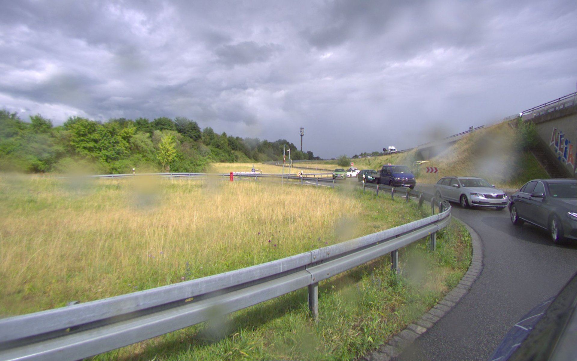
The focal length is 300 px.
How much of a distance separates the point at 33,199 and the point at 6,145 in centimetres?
3889

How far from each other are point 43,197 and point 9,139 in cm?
4112

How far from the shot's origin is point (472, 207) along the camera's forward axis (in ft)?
44.8

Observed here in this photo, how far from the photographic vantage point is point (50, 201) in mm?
17155

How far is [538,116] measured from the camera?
1144 inches

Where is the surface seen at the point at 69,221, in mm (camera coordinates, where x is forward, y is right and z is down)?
(11380, -8195, 1645)

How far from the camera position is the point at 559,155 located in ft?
85.5

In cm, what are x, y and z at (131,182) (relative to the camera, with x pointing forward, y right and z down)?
(2950, -1518, 53)

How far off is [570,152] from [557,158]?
1.09m

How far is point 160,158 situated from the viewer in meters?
51.2

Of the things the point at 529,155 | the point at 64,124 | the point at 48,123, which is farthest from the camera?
the point at 64,124

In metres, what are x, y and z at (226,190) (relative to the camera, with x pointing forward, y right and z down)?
(24.53, -4.77, 1.09)

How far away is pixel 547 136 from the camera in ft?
92.2

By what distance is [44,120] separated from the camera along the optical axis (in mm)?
46692

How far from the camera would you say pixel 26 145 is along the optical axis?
147 ft

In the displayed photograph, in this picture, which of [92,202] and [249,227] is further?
[92,202]

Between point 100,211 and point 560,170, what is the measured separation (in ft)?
110

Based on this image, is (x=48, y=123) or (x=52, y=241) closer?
(x=52, y=241)

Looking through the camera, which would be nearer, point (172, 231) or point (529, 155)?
point (172, 231)

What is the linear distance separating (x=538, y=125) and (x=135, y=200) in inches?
1462

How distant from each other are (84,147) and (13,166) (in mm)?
9234

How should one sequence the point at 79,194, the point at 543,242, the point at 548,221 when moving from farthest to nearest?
the point at 79,194 > the point at 548,221 > the point at 543,242

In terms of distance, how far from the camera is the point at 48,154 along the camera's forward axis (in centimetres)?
4419
